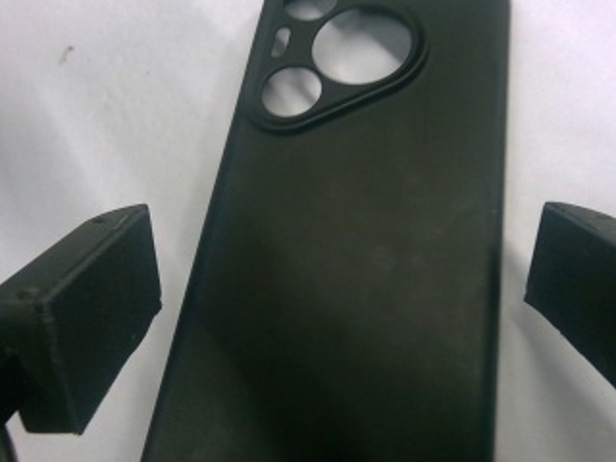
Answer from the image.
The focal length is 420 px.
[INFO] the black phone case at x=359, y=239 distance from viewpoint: 10 centimetres
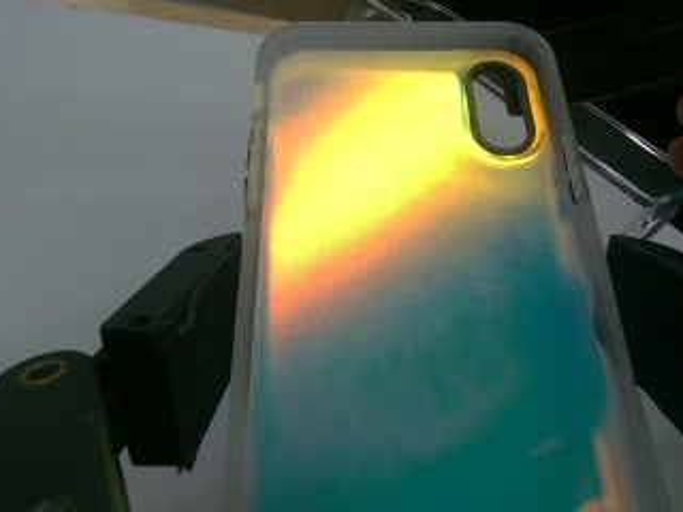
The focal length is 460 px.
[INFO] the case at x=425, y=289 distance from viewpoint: 9 centimetres
